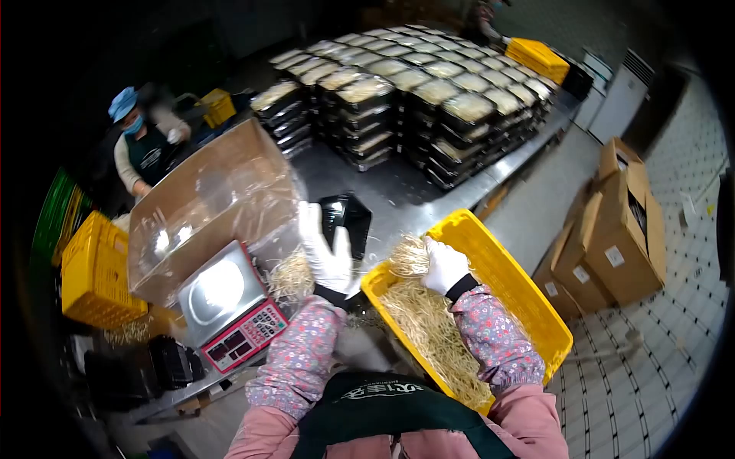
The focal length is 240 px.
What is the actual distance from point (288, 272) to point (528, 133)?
119.8 centimetres

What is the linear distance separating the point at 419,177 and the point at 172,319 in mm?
1100

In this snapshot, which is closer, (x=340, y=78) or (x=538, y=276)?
(x=340, y=78)

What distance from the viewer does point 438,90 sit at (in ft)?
2.062

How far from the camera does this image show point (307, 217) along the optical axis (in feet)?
1.205

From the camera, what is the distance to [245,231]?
2.188 ft

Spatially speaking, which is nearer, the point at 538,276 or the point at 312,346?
the point at 312,346

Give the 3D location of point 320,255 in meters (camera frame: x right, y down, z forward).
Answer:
(-0.089, 0.045, 0.367)

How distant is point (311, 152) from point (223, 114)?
2.016m

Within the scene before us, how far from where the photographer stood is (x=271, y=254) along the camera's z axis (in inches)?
28.07

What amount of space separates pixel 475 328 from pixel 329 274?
0.885 feet

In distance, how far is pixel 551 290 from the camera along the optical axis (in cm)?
123.0

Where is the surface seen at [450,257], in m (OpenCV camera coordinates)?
(0.144, 0.060, 0.438)

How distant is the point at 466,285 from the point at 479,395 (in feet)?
1.485

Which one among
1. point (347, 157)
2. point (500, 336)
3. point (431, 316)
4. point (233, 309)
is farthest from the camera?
point (347, 157)

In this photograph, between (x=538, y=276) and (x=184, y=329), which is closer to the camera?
(x=184, y=329)

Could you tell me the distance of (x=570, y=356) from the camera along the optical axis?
2.793 ft

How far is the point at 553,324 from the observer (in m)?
0.523

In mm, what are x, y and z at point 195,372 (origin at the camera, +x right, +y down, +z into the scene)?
(-601, 481, 488)

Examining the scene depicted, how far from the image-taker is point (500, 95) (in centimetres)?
64.3

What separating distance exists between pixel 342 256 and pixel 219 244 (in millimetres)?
481

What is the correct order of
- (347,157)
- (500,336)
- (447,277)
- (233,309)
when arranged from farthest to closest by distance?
(347,157)
(233,309)
(447,277)
(500,336)

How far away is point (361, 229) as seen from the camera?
538mm
